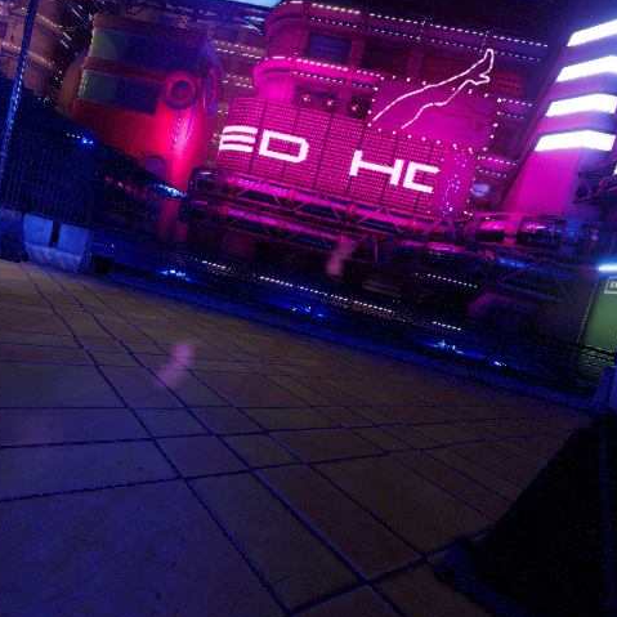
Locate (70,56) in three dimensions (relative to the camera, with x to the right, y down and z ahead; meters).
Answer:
(-33.49, -35.41, 54.31)

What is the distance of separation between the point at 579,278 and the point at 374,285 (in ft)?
51.7

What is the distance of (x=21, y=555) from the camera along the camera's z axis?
1.33 metres

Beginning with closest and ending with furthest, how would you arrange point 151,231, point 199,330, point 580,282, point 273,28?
point 199,330, point 580,282, point 273,28, point 151,231

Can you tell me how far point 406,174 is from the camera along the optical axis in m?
34.7

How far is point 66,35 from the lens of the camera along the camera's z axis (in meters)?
51.4

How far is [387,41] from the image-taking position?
1414 inches

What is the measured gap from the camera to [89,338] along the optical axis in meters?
4.10

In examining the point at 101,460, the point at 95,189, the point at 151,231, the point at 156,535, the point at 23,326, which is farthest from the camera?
the point at 151,231

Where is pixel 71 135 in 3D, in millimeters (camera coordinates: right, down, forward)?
(-14549, -10575, 23785)

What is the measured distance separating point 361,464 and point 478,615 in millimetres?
1227

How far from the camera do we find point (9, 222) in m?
7.91

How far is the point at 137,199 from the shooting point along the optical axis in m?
38.7

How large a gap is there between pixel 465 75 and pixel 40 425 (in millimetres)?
41947

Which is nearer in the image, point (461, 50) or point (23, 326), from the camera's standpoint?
point (23, 326)

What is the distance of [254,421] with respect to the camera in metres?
3.16

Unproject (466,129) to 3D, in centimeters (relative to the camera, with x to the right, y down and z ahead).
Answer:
(1249, -1438, 3428)

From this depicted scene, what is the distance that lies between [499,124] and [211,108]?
29.8m

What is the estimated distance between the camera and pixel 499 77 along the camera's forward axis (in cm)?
3589

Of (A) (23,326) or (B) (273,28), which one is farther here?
(B) (273,28)

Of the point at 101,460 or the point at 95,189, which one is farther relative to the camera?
the point at 95,189

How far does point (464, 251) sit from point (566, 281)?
18.9 feet

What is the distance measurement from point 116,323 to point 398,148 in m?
33.8
